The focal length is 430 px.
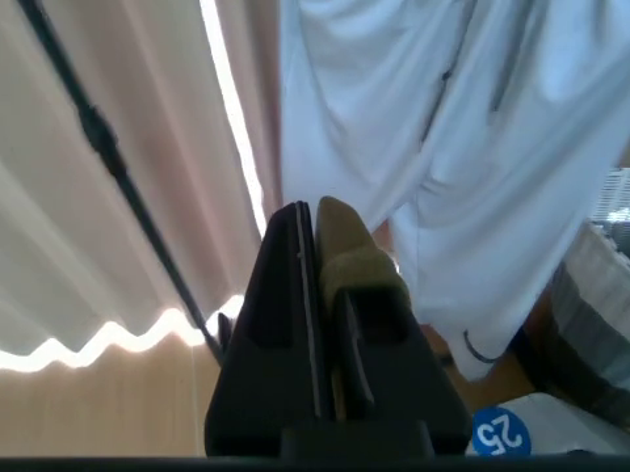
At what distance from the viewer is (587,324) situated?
35.93 inches

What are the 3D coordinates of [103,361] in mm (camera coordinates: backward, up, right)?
(-1222, -364, -618)

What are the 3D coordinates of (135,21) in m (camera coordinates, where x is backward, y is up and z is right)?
(-0.630, 0.320, -0.268)

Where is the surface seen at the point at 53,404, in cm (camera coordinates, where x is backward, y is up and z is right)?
(-114.9, -46.7, -72.6)

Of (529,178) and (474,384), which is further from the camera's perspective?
(474,384)

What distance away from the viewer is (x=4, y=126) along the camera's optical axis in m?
0.66

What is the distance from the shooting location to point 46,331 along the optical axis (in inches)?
44.34

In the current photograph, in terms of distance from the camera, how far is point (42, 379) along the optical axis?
1194mm

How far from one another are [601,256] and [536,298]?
0.22m

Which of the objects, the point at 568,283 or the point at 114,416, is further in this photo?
the point at 114,416

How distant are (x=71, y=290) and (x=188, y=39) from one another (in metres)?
0.79

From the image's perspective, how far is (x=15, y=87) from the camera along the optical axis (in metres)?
0.64

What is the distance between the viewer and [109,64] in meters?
0.65

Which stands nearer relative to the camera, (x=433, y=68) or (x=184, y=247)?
(x=433, y=68)

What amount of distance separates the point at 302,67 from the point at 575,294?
2.343 ft

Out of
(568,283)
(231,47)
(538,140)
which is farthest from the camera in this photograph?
(568,283)

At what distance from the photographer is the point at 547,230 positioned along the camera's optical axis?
1.964 feet

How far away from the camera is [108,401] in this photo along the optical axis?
1150 mm

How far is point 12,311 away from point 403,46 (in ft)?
3.55

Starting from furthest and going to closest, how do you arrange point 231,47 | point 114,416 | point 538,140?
point 114,416, point 231,47, point 538,140

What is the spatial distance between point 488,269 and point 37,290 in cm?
100.9

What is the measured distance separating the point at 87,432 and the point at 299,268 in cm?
126.7

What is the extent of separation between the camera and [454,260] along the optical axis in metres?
0.77
